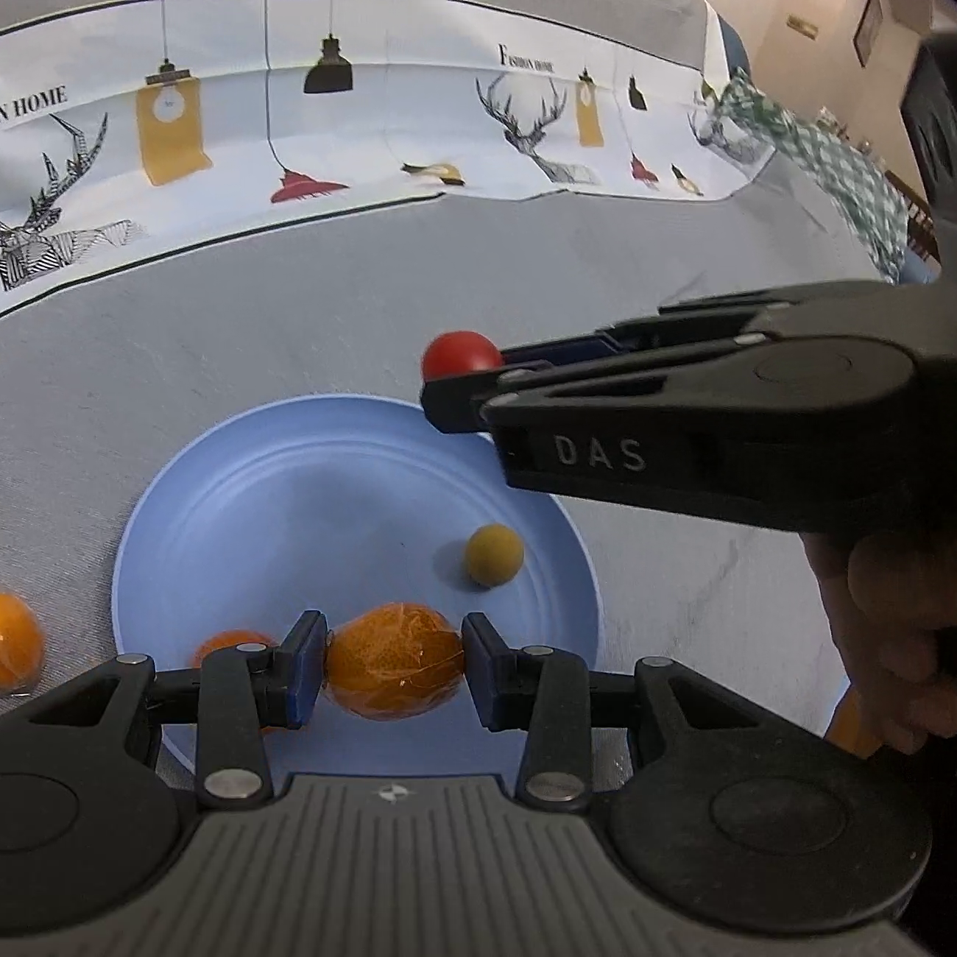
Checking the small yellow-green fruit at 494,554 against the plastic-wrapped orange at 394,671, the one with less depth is the plastic-wrapped orange.
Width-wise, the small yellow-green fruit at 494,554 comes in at 26 millimetres.
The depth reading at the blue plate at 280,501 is 247 millimetres.
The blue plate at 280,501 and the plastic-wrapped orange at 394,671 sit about 136 millimetres from each other.
